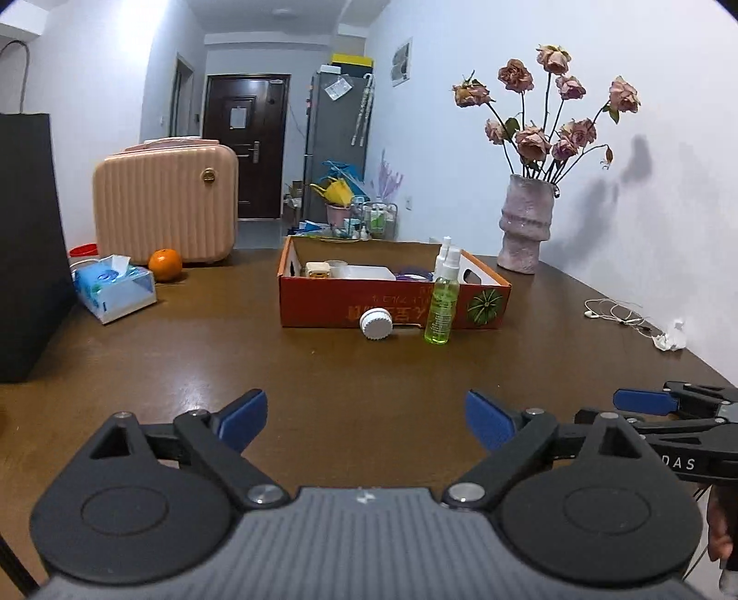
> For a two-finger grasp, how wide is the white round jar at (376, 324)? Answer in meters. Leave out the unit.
0.04
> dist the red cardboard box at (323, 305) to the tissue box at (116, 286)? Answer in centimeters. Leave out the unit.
31
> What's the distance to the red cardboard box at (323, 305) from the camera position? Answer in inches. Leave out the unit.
17
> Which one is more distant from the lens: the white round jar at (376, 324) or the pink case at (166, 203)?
pink case
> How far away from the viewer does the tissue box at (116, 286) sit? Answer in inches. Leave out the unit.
16
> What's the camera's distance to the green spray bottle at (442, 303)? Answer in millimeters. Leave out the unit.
425
